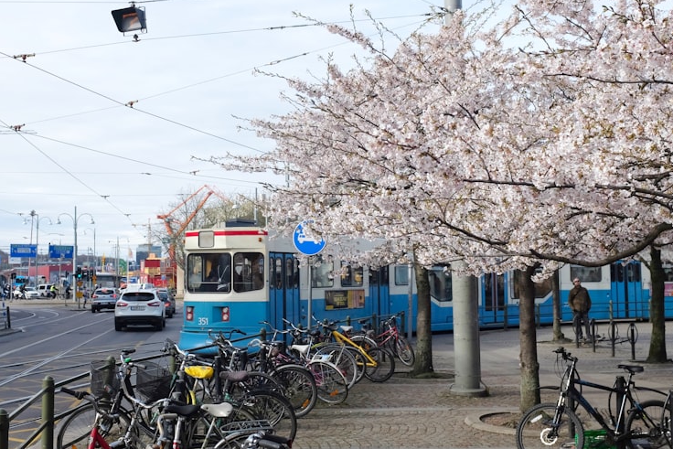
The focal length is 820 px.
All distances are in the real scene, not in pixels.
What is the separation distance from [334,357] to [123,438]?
6.66 meters

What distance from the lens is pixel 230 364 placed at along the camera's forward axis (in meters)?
9.38

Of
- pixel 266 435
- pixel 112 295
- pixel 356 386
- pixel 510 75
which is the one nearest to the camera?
pixel 266 435

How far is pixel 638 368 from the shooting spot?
7.81 meters

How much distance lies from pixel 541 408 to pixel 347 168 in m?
4.97

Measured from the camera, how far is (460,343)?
1222 centimetres

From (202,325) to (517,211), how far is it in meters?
10.7

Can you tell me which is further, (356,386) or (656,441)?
(356,386)

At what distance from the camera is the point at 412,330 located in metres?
25.6

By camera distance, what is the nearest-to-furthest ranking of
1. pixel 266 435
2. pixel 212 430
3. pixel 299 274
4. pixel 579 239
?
pixel 266 435
pixel 212 430
pixel 579 239
pixel 299 274

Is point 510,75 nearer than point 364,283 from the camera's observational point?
Yes

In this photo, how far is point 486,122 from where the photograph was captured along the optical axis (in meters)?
7.01

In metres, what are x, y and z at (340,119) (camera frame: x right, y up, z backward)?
(0.06, 1.47, -11.50)

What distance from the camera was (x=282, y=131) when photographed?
49.7 feet

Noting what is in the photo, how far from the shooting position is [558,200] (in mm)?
6851

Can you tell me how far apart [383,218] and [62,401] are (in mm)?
6334

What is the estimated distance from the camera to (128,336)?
1056 inches

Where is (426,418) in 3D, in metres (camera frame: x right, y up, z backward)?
(1.14, -2.47, -10.60)

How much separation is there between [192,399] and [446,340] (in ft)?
58.1

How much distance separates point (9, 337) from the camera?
26.3 m

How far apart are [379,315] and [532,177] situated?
16.0 meters

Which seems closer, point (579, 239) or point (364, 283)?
point (579, 239)

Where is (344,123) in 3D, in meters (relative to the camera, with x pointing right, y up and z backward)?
(0.11, 1.40, -11.40)
